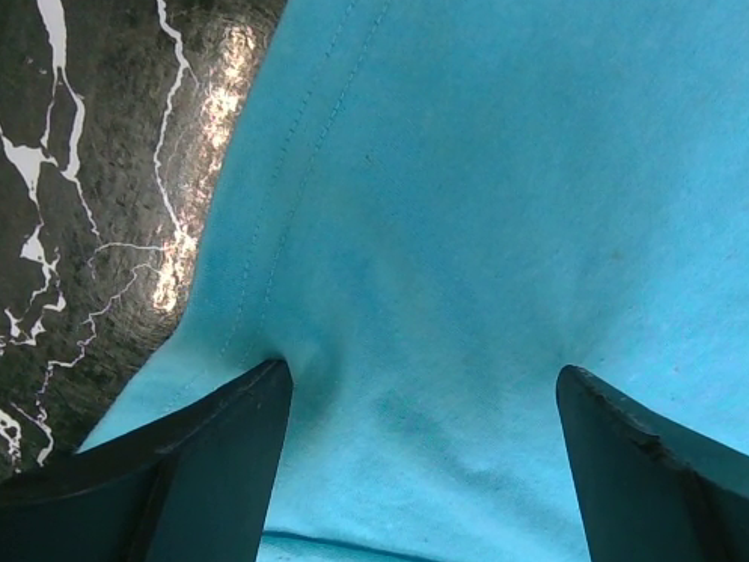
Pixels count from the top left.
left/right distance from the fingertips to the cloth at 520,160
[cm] 2.2 to the right
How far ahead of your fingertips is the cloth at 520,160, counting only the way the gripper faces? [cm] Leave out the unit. 3.1
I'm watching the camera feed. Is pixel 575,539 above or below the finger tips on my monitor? below
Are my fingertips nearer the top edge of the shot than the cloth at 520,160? no
